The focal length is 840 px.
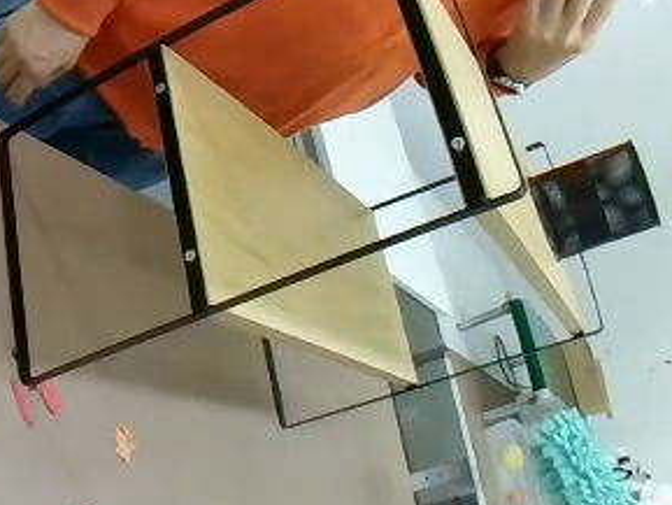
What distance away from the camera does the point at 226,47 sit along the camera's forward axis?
701mm

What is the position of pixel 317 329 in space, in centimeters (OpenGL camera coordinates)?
(-1.4, -5.7, -62.8)

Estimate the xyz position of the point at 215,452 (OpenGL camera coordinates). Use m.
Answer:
(-0.108, -0.179, -0.731)

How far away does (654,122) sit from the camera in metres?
2.77

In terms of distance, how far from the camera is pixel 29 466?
503 millimetres

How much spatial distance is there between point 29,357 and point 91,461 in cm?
8.9

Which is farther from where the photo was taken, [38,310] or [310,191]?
[310,191]

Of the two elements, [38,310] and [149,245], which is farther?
[149,245]

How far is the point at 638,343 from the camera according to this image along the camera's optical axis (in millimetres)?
2870

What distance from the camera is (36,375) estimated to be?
0.53 m

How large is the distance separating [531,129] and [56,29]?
2260mm

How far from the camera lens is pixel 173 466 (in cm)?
66.0

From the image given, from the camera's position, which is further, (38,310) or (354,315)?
(354,315)

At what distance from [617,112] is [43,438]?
2524mm

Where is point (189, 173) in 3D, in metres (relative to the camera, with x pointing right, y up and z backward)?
(-0.091, 0.051, -0.525)

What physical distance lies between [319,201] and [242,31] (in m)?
0.16

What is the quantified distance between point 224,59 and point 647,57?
215.0cm

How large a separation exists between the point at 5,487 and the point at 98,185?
317 millimetres

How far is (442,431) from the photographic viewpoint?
180.6 cm

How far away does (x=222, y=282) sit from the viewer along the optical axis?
0.51 m

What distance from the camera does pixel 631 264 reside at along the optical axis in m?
3.01
